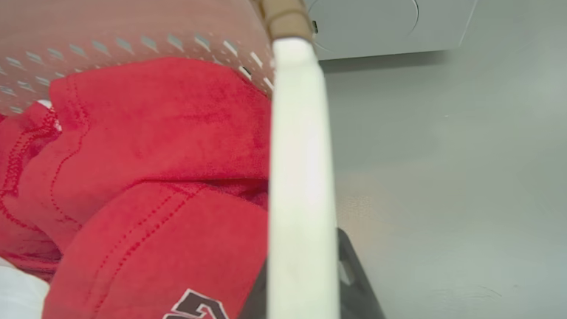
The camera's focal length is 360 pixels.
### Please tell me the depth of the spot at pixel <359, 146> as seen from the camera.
42.9 centimeters

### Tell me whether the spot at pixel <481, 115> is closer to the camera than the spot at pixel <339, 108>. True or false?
True

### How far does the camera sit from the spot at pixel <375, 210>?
39.5 centimeters

